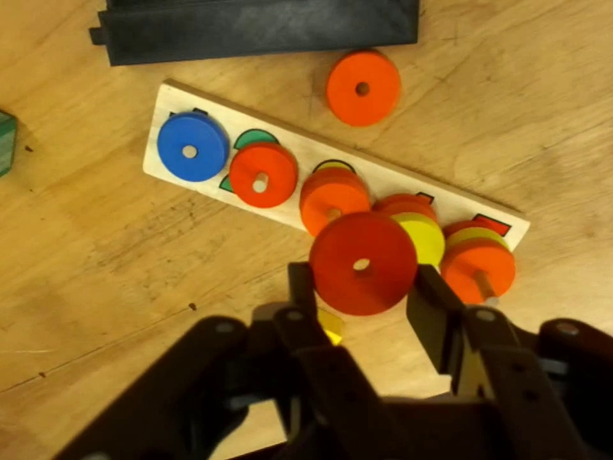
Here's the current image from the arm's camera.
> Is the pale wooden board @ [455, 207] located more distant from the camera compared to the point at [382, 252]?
yes
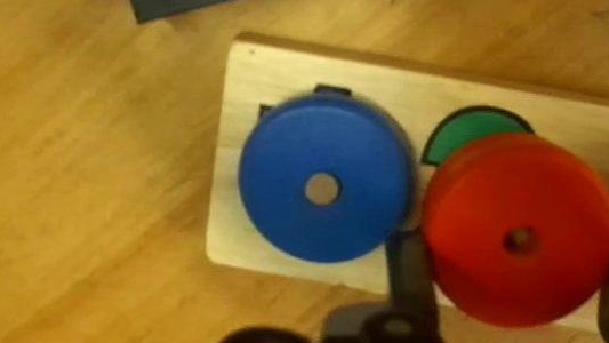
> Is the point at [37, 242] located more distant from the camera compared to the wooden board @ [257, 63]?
yes
